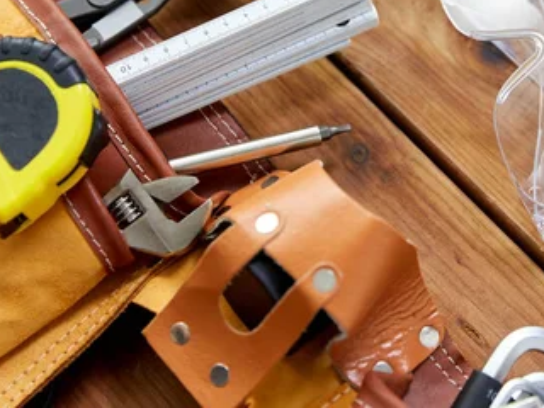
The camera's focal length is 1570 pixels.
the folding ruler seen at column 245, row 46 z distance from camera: 0.671 metres
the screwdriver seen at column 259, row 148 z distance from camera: 0.661 metres
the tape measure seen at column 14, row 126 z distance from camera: 0.609 metres
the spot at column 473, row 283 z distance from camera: 0.679 metres
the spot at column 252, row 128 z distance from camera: 0.701 metres
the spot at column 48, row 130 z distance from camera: 0.609 metres
